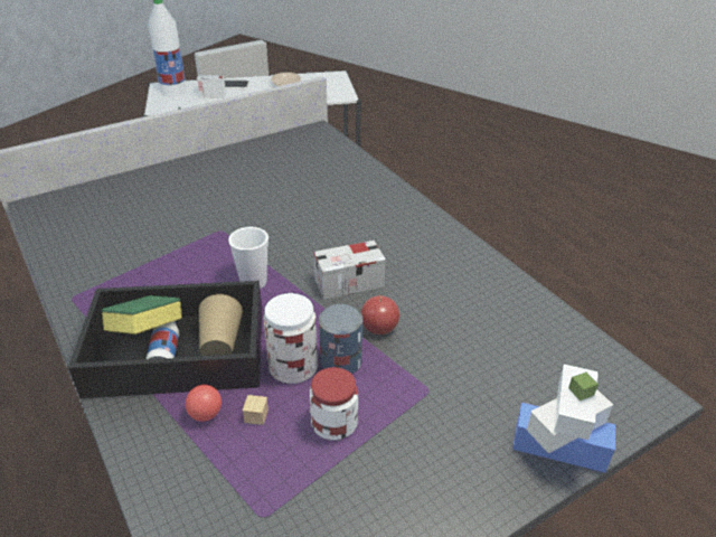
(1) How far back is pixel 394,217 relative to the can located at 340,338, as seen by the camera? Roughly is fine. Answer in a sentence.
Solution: It's 0.5 m farther away.
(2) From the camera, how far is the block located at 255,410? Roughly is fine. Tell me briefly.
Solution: 1.0 m from the camera.
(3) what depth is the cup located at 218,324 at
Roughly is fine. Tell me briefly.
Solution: 1.1 m, roughly.
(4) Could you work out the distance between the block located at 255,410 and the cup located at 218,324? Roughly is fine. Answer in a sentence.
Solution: The distance is about 0.2 m.
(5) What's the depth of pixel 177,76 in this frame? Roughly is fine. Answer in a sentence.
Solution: Pixel 177,76 sits about 2.2 m away.
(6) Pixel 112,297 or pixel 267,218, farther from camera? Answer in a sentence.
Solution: That's pixel 267,218.
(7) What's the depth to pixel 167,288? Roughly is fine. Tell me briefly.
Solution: 1.2 m from the camera.
